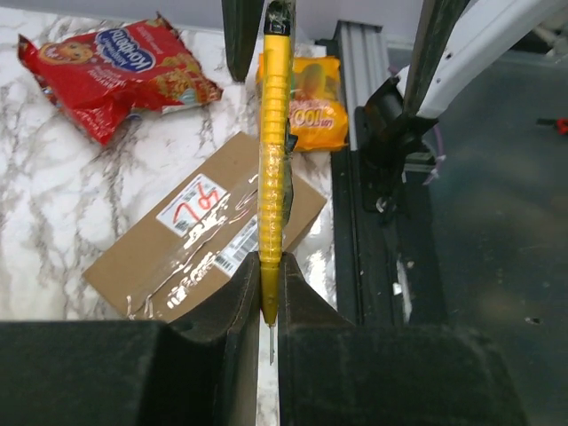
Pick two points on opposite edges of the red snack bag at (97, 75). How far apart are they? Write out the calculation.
Real span ~ 22.1 cm
Edge pixels: (47, 96), (182, 42)
Apparent span = sqrt((182 - 47)**2 + (96 - 42)**2) = 145 px
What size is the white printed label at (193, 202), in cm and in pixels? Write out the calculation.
Real span ~ 7.6 cm
Edge pixels: (168, 227), (214, 182)
Apparent span = sqrt((214 - 168)**2 + (227 - 182)**2) = 64 px
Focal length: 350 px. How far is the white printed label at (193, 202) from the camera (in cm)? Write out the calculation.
Depth = focal length * real span / apparent span = 350 * 7.6 / 64 = 41.6 cm
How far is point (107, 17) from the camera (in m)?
0.641
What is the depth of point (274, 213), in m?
0.130
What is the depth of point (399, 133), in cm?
45.4
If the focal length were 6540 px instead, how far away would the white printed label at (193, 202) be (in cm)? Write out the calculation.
Depth = focal length * real span / apparent span = 6540 * 7.6 / 64 = 776.6 cm
